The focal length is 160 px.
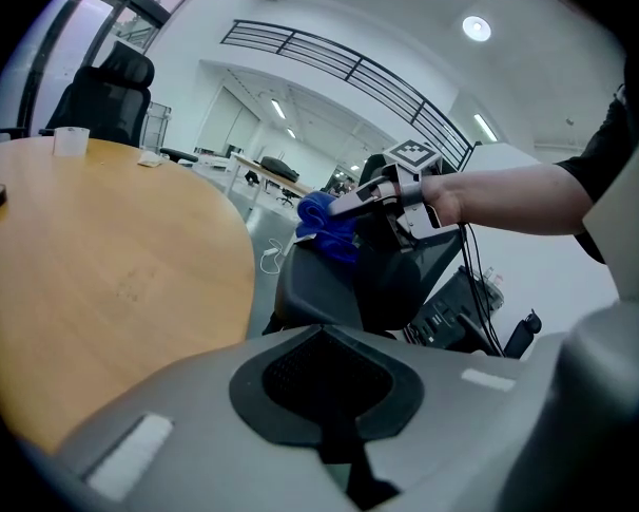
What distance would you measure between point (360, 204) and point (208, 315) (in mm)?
223

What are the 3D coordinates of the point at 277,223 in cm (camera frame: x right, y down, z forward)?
(-75.2, -58.9, 277.6)

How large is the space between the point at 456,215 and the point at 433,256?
1.547 ft

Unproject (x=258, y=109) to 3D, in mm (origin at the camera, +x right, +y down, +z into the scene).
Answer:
(-2172, -5199, 4176)

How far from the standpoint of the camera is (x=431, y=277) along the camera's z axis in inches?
21.80

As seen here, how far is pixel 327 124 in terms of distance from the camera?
3.40 metres

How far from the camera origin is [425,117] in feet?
7.41

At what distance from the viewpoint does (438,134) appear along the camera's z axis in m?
2.40

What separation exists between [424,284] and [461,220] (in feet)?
1.56

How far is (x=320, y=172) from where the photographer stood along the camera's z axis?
18.867ft

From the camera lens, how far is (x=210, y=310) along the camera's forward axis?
14.0 cm

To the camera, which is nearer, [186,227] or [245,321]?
[245,321]

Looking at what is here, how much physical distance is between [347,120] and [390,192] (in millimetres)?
3803

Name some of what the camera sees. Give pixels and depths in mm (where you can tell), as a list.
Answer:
- dark armrest [320, 285]
- cloth [328, 226]: 231 mm

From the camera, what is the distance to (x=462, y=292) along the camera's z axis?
126.7 cm

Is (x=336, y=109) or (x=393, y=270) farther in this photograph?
(x=336, y=109)

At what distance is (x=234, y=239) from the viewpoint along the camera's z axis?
26.5cm
